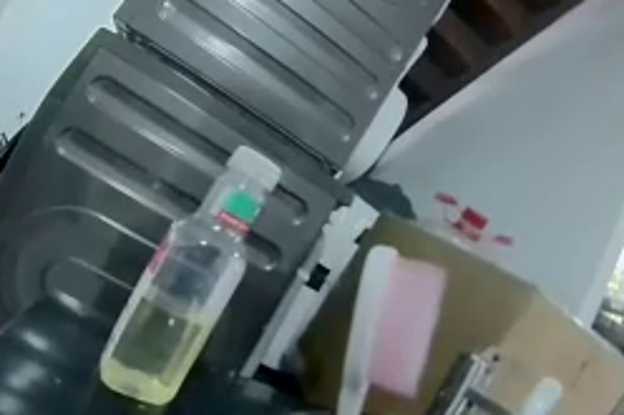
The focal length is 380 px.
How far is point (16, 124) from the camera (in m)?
2.613
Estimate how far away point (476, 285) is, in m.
0.622
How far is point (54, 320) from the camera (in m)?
0.275
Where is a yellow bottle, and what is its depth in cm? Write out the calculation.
Position in the image: (187, 310)
Edges: (155, 254), (230, 295)
Size in pixels = √((230 − 155)² + (295 − 254)²) = 85 px
Actual size ≈ 6.4 cm
Distance = focal length × actual size / size in pixels = 380 × 6.4 / 85 = 28.6 cm
